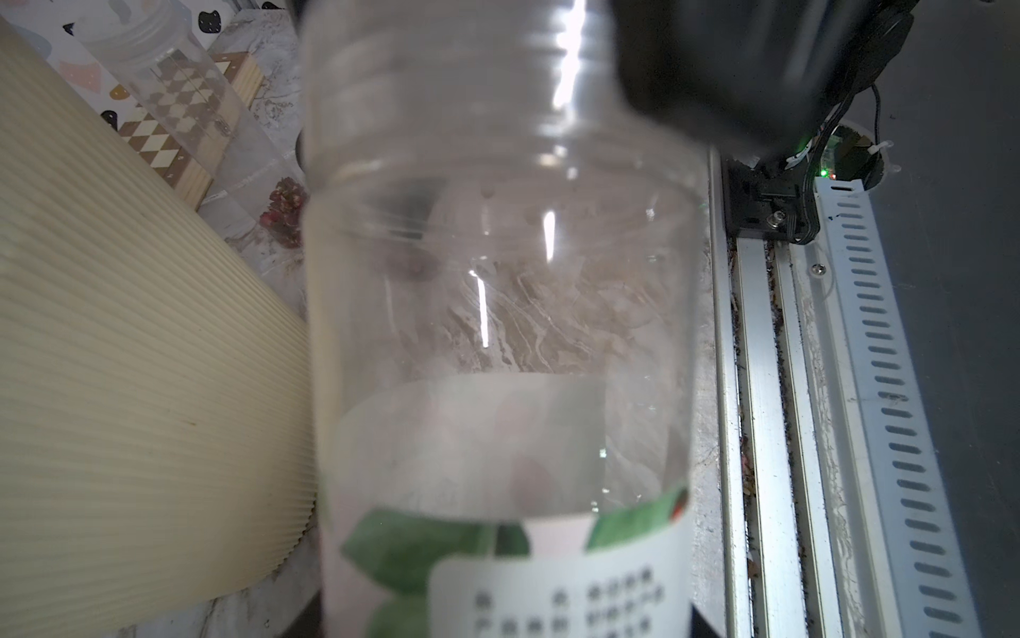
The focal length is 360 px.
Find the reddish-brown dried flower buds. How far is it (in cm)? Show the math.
Position in the image: (284, 201)
Opposite edges: (279, 242), (286, 177)
Apparent size = sqrt((286 - 279)**2 + (242 - 177)**2) = 65 px
Actual size ~ 5.7 cm
Distance = focal length * actual size / apparent size = 360 * 5.7 / 65 = 31.6 cm
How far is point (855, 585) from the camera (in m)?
0.215
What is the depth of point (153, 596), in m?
0.128
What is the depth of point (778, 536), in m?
0.230
